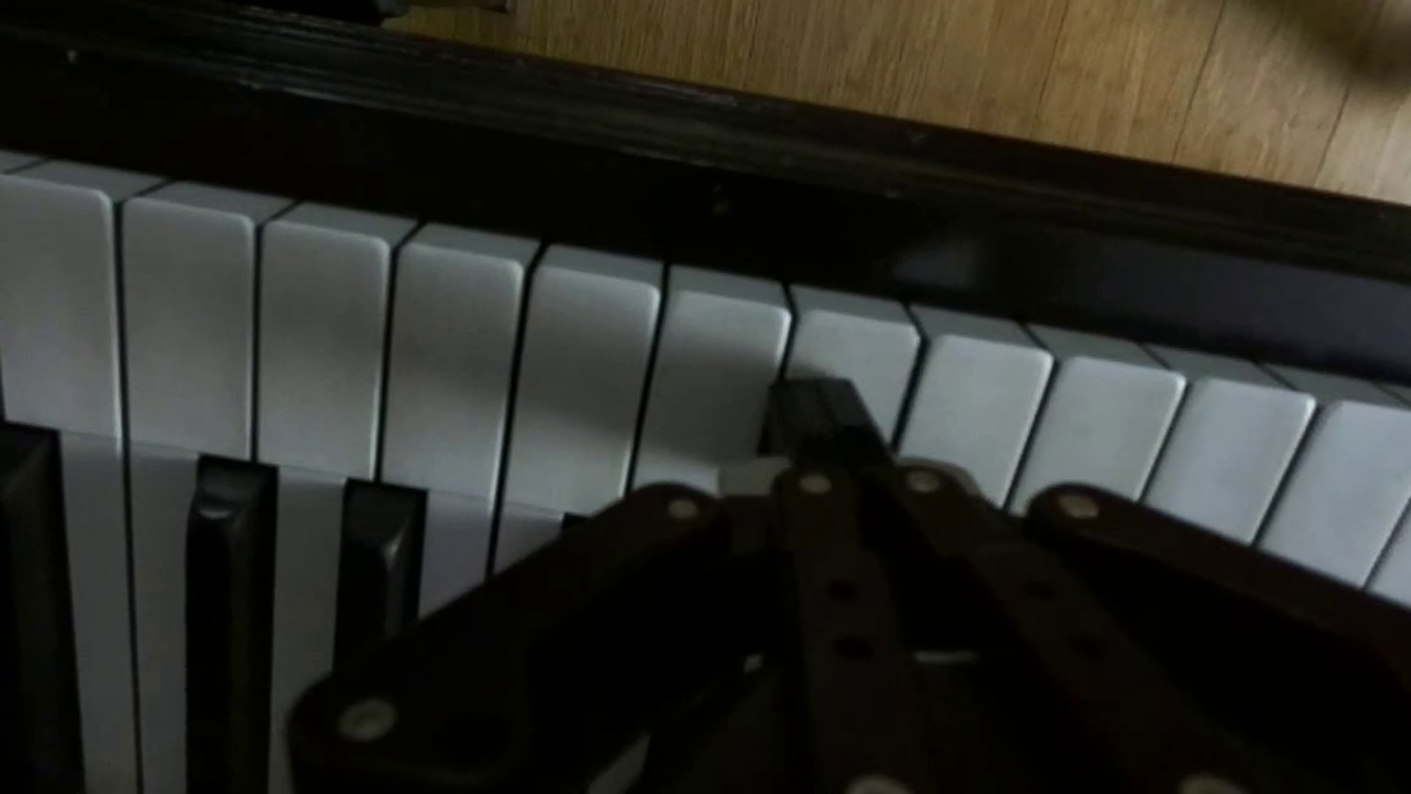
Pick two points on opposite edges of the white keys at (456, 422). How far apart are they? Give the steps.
Actual size ≈ 2.2 cm
Edges: (387, 412), (504, 430)
Size in pixels = √((504 - 387)² + (430 - 412)²) = 118 px
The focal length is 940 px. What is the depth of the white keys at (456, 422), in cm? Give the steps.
Depth = focal length · actual size / size in pixels = 940 · 2.2 / 118 = 17.5 cm
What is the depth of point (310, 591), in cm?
18.4
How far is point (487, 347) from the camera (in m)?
0.166
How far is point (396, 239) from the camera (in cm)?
16.4
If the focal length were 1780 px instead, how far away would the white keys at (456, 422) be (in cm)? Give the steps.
Depth = focal length · actual size / size in pixels = 1780 · 2.2 / 118 = 33.2 cm
